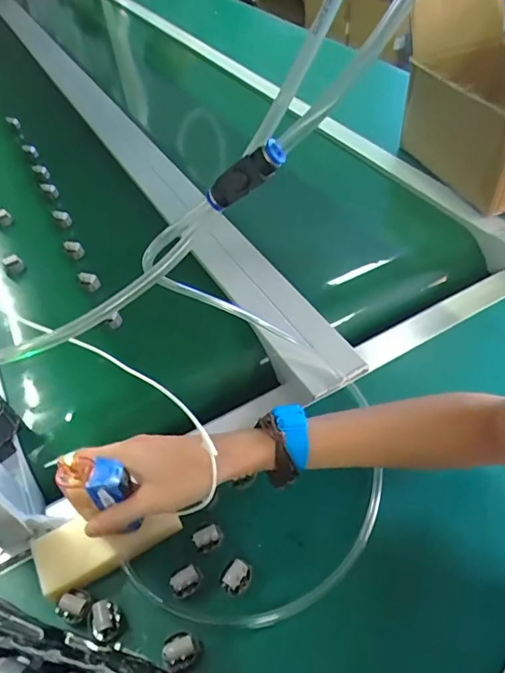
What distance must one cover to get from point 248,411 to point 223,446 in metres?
0.174

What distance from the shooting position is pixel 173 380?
690 mm

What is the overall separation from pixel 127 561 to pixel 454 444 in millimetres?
293

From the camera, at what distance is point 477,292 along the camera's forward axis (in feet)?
2.155

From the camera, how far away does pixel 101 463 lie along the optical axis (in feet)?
1.203

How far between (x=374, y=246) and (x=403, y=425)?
0.509 metres

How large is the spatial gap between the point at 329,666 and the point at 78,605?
0.678 ft

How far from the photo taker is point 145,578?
1.326 ft

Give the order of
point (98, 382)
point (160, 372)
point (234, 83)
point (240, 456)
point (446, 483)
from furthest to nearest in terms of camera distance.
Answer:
point (234, 83) → point (160, 372) → point (98, 382) → point (446, 483) → point (240, 456)

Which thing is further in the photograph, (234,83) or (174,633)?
(234,83)

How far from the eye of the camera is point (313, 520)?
1.445ft

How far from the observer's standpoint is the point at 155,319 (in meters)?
0.649

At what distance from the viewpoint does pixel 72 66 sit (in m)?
1.216

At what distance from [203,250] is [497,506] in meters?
0.484

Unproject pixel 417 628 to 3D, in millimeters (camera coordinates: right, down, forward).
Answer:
(133, 236, 382)

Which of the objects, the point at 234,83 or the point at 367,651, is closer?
the point at 367,651

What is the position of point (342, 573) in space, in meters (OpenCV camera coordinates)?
(0.076, 0.200, 0.401)

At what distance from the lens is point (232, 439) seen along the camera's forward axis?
378mm

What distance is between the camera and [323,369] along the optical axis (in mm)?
552

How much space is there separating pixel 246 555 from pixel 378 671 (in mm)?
135

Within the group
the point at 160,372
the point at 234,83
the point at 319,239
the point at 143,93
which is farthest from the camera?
the point at 143,93

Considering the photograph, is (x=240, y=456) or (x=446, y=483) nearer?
(x=240, y=456)

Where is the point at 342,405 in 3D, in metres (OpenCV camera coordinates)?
(0.100, 0.077, 0.530)
